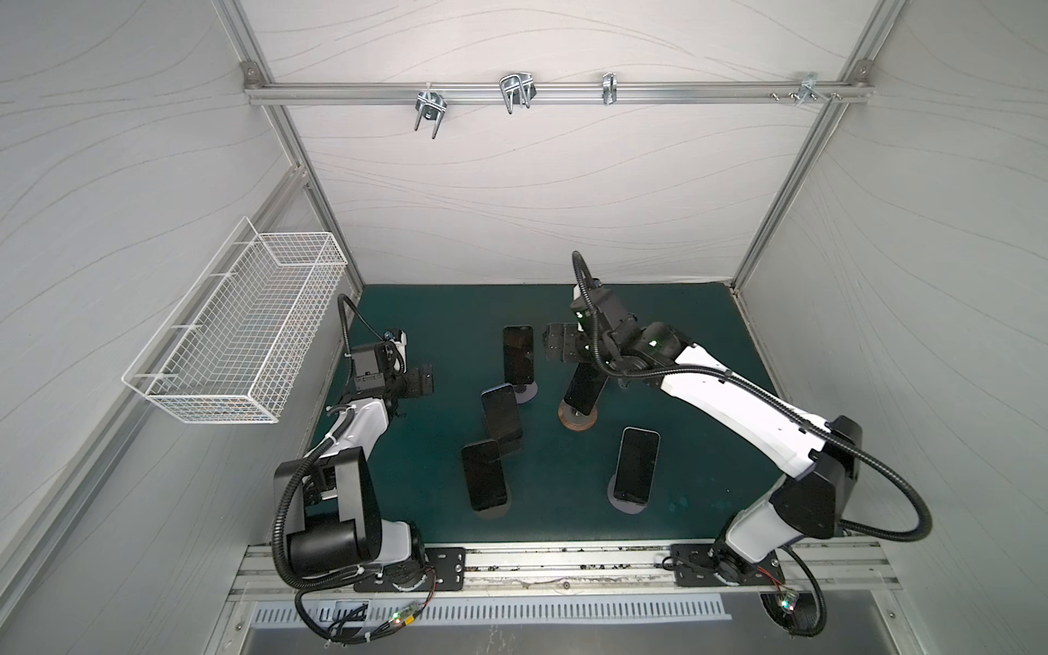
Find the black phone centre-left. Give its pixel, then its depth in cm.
(500, 409), 82.2 cm
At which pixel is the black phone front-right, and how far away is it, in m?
(632, 474), 0.792 m
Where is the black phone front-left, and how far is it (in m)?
(482, 463), 0.750 m
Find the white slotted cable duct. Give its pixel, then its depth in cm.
(350, 618), 72.1 cm
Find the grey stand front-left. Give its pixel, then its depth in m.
(492, 513), 0.807 m
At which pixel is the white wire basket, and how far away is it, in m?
(240, 341), 0.704 m
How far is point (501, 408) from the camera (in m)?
0.824
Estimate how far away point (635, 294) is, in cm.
123.7
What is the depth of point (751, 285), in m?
1.240
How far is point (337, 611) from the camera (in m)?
0.732
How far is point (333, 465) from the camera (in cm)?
44.8
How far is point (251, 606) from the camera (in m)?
0.714
